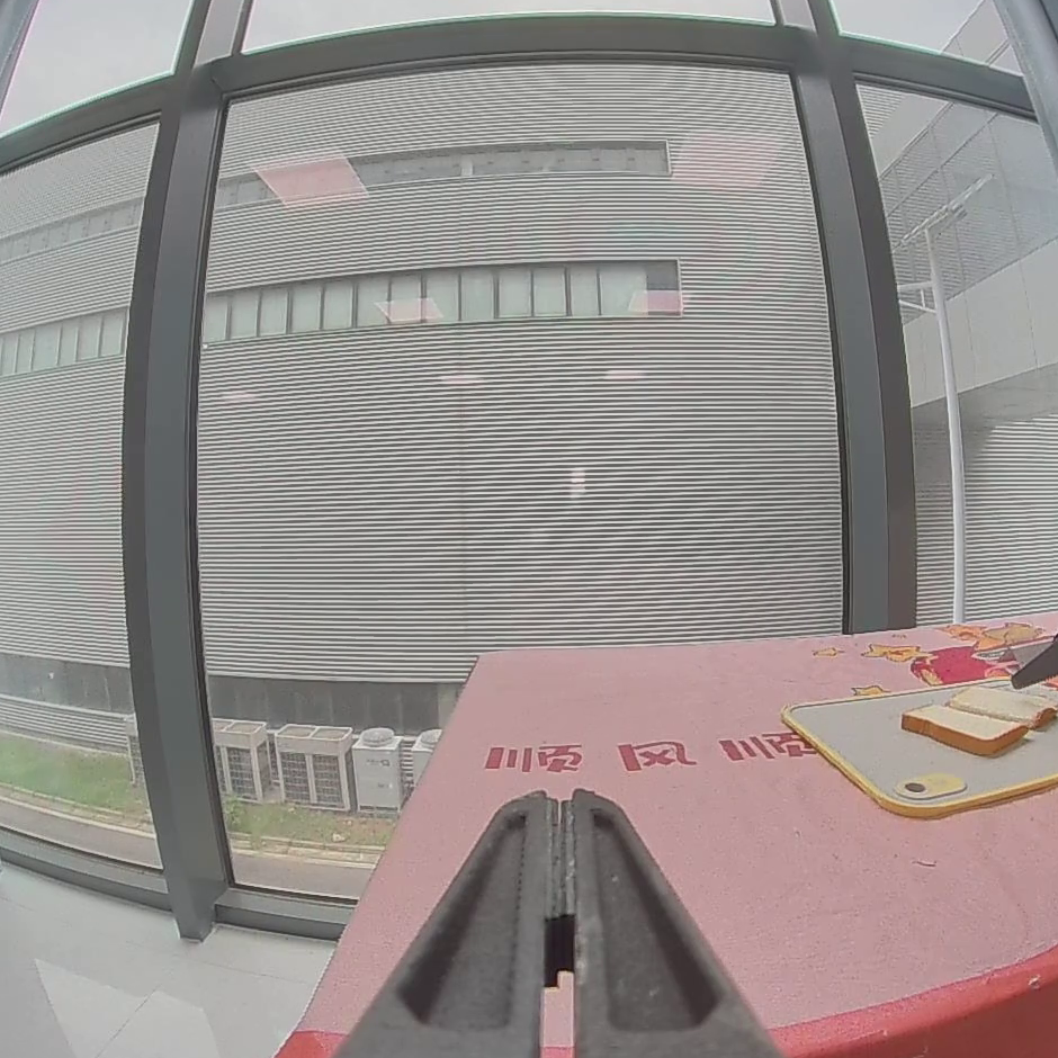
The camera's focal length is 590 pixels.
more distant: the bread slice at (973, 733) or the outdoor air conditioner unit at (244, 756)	the outdoor air conditioner unit
